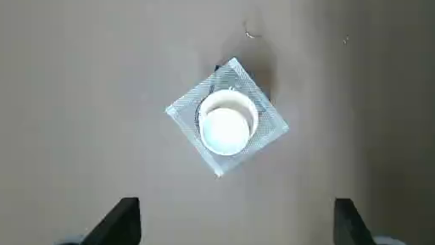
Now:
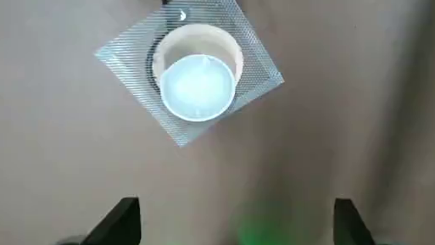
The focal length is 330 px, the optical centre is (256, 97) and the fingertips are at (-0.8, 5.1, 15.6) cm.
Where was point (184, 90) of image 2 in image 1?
[216, 133]
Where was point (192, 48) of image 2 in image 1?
[222, 105]
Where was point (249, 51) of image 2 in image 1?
[262, 109]
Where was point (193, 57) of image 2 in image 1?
[221, 110]
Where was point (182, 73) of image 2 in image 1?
[214, 121]
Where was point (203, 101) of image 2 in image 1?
[228, 141]
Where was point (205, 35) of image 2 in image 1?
[231, 97]
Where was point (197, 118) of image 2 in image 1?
[224, 152]
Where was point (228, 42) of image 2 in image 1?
[246, 102]
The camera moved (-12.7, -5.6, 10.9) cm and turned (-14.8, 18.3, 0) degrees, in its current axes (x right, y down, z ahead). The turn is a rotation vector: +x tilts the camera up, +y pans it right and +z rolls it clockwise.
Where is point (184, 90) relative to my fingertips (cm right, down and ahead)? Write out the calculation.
Same point in image 1: (216, 133)
Lens distortion: small
Without the rotation = (216, 133) rotated by (14.8, -18.3, 0) degrees = (99, 46)
Disparity in x = 99 - 184 = -85 px
Pixels from centre = 99 - 256 = -157 px
Depth = (focal length · move right - pixels from centre · move ahead) / disparity = (330 · (-12.7) - (-157) · 10.9) / (-85) = (-4191 - (-1711.3)) / (-85) = -2479.7 / (-85) = 29.2 cm
Right of the camera = (x - centre x) · depth / focal length = (184 - 256) · 29.2 / 330 = -6.4 cm
Down from the camera = (y - centre y) · depth / focal length = (90 - 97) · 29.2 / 330 = -0.6 cm
From the fingertips = (right, down, depth) - fingertips = (-6.4, -0.6, 29.2) - (-0.8, 5.1, 15.6) = (-5.6, -5.7, 13.6) cm
Between the fingers? no
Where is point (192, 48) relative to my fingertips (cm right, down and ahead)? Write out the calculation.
Same point in image 1: (222, 105)
Lens distortion: small
Without the rotation = (222, 105) rotated by (14.8, -18.3, 0) degrees = (104, 14)
Disparity in x = 104 - 192 = -88 px
Pixels from centre = 104 - 256 = -152 px
Depth = (focal length · move right - pixels from centre · move ahead) / disparity = (330 · (-12.7) - (-152) · 10.9) / (-88) = (-4191 - (-1656.8)) / (-88) = -2534.2 / (-88) = 28.8 cm
Right of the camera = (x - centre x) · depth / focal length = (192 - 256) · 28.8 / 330 = -5.6 cm
Down from the camera = (y - centre y) · depth / focal length = (48 - 97) · 28.8 / 330 = -4.3 cm
From the fingertips = (right, down, depth) - fingertips = (-5.6, -4.3, 28.8) - (-0.8, 5.1, 15.6) = (-4.8, -9.4, 13.2) cm
Between the fingers? no
